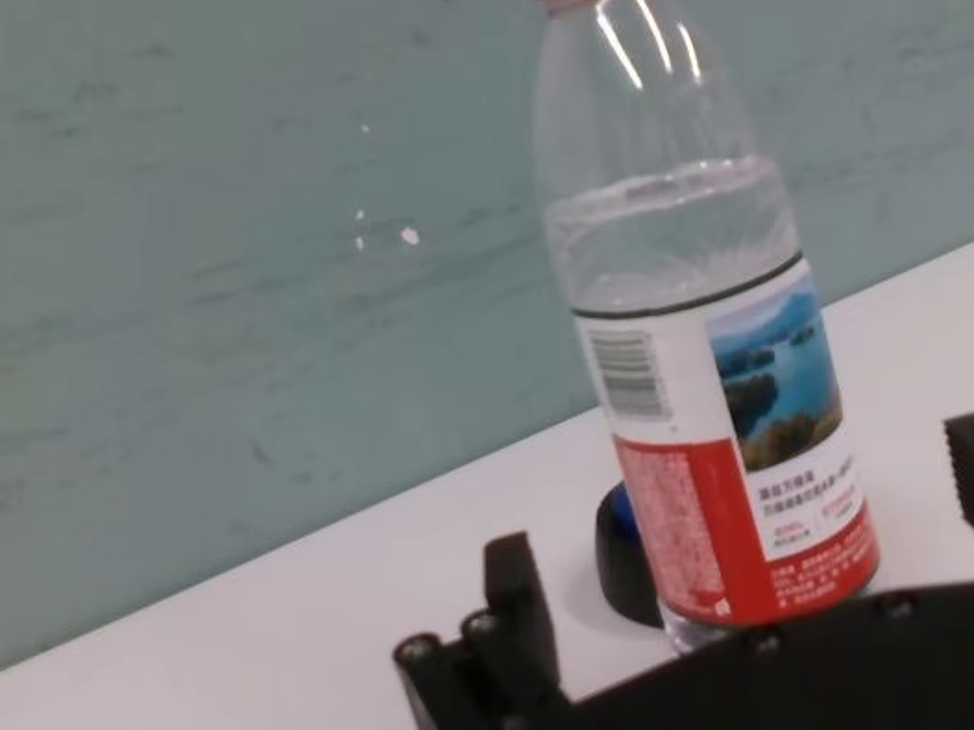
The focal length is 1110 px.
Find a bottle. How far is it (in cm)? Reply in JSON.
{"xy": [682, 268], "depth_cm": 27.5}
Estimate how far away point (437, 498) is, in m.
0.55
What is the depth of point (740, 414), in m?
0.28
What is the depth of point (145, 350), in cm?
51.9
